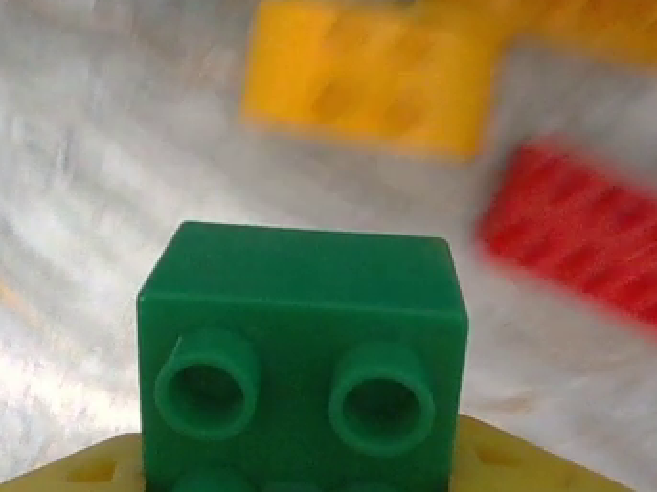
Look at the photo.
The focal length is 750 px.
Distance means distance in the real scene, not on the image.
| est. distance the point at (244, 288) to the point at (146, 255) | 137 mm |
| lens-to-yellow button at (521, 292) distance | No yellow button visible |
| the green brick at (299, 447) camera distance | 74 mm |
